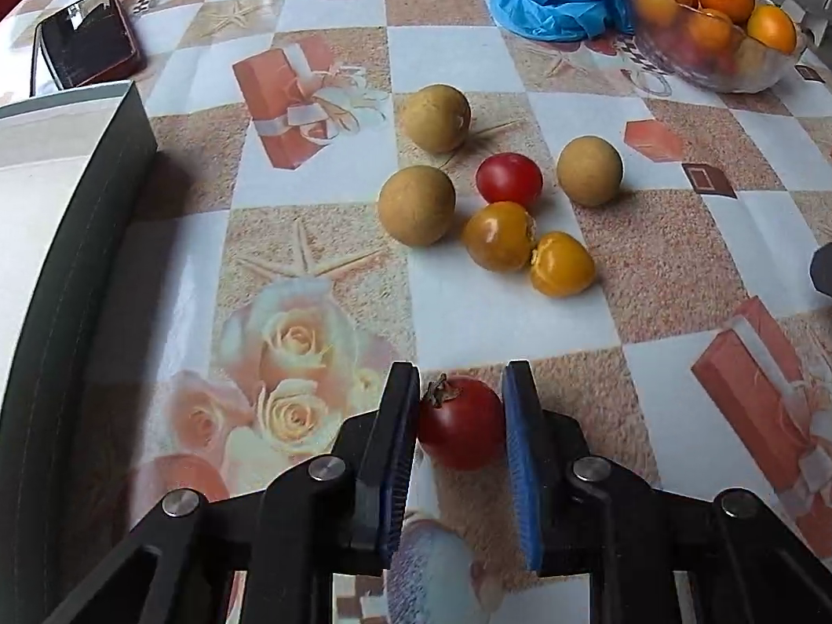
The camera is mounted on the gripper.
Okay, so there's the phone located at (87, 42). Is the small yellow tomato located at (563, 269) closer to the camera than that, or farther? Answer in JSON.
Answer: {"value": "closer"}
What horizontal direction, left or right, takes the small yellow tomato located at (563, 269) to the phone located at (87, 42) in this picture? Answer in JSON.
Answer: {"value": "left"}
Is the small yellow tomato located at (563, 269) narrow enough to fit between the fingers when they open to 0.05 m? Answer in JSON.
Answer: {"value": true}
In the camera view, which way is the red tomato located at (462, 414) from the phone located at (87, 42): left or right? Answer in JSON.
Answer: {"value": "right"}
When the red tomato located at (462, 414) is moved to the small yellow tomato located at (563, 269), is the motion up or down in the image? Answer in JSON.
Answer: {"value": "up"}
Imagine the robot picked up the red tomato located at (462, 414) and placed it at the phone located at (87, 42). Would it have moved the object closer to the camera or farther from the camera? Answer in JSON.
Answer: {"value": "farther"}
